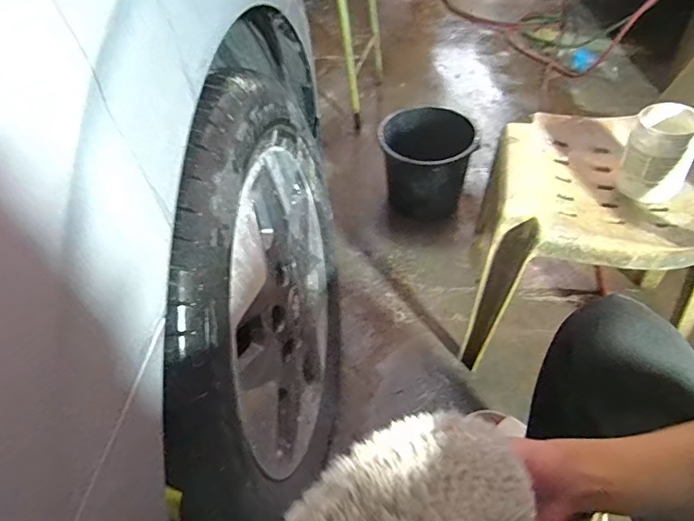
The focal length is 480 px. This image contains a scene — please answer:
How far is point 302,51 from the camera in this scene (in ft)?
2.65

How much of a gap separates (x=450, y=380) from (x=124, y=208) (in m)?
0.88

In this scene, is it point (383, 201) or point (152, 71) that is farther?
point (383, 201)

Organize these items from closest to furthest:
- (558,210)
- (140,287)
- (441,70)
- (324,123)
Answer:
(140,287) → (558,210) → (324,123) → (441,70)

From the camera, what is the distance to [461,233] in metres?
1.35

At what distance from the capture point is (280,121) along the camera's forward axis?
0.69 meters

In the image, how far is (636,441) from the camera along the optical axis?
0.39 meters

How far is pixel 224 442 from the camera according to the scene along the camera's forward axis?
46.3cm

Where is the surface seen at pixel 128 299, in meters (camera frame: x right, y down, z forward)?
(-0.132, 0.024, 0.290)

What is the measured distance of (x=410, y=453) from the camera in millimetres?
248

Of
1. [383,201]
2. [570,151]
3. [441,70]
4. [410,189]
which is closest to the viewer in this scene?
[570,151]

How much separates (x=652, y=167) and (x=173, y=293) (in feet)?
2.52

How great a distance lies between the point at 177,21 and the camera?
1.184 ft

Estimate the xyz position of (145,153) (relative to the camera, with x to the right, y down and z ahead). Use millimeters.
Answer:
(-131, -69, 311)

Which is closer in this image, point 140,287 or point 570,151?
point 140,287

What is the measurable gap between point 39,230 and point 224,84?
0.38 meters

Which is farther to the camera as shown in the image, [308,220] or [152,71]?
[308,220]

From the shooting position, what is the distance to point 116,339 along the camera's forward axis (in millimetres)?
274

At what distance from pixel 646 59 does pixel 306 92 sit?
6.268 ft

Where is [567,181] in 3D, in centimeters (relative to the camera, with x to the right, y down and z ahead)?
(40.4, -14.4, 86.8)

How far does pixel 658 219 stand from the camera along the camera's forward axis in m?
0.79

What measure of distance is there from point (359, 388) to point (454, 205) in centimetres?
58.8

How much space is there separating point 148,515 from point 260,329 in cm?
32.7
